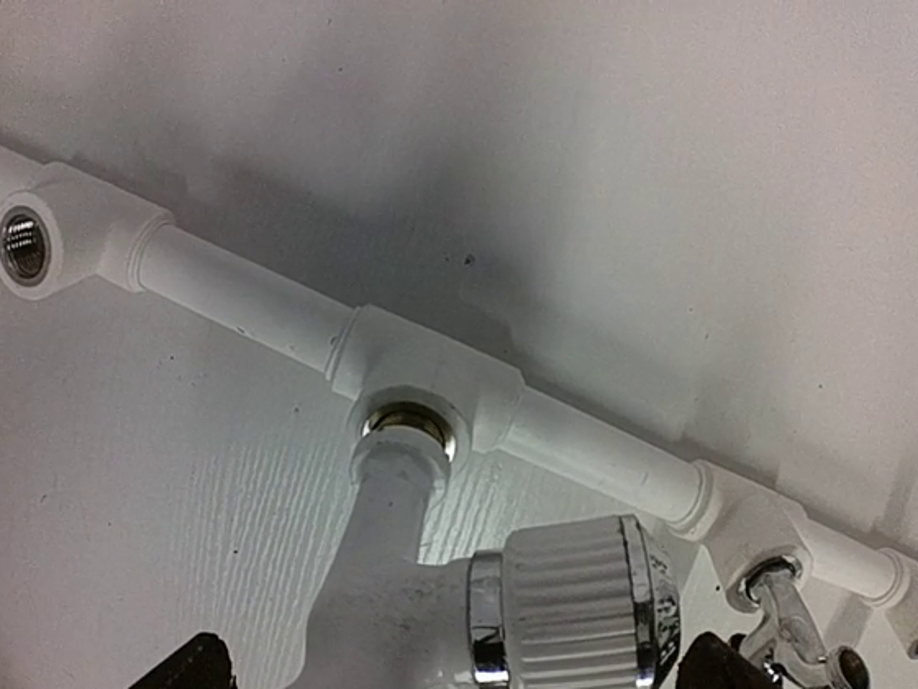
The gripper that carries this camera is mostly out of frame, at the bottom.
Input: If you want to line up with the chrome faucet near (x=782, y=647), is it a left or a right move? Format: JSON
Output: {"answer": "right"}
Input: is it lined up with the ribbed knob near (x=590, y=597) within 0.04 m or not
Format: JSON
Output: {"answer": true}
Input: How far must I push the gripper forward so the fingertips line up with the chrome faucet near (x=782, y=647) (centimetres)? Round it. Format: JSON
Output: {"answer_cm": 4}
